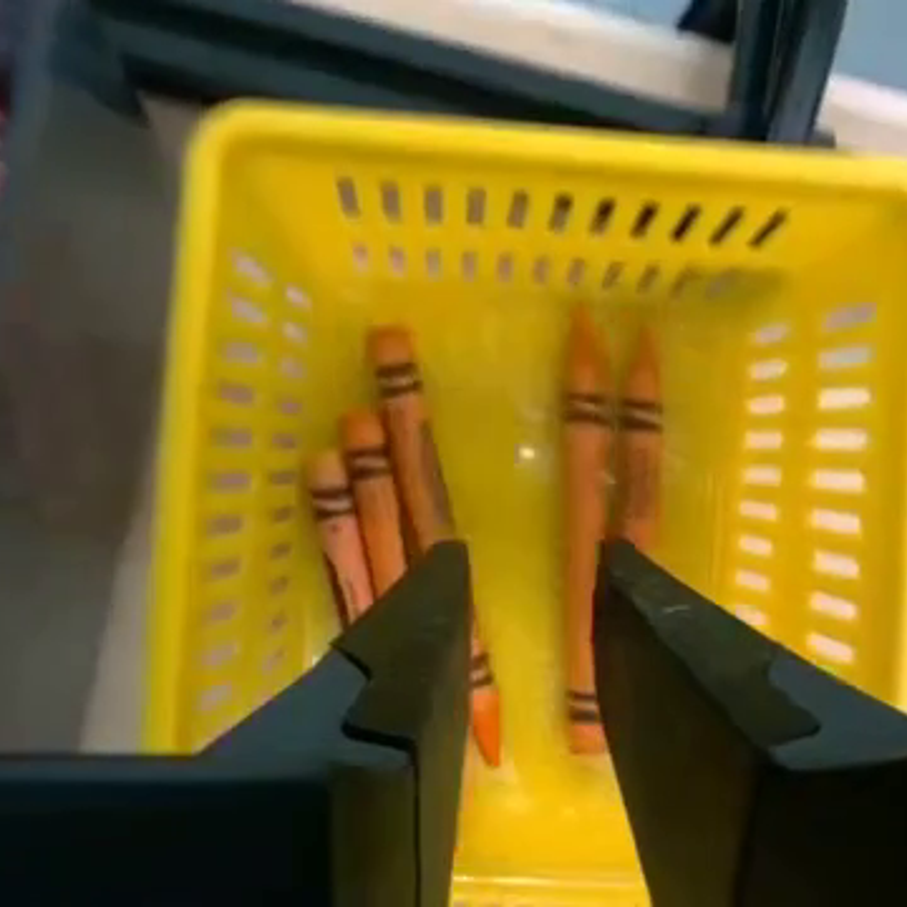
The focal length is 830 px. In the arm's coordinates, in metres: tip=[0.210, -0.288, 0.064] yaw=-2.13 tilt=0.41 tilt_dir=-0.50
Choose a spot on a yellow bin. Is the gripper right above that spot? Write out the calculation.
Yellow bin: at (545, 432)
Spot straight below the gripper: (526, 553)
Error right in the picture ≈ 0.004 m
Error up in the picture ≈ 0.025 m
Picture right, in the arm's axes = (cos(yaw), sin(yaw)) = (cos(-2.13), sin(-2.13)) = (-0.531, -0.848)
Picture up, in the arm's axes = (-sin(yaw), cos(yaw)) = (0.848, -0.531)
Move = error right × picture right + error up × picture up = 0.004 × (-0.531, -0.848) + 0.025 × (0.848, -0.531) = (0.019, -0.017) m
Goal = tip + move = (0.210, -0.288) + (0.019, -0.017) = (0.229, -0.305) m
Distance to move = √(0.019² + (-0.017)²) = 0.025 m
Lined up (within 0.02 m)? 0.025 ≥ 0.02, so no
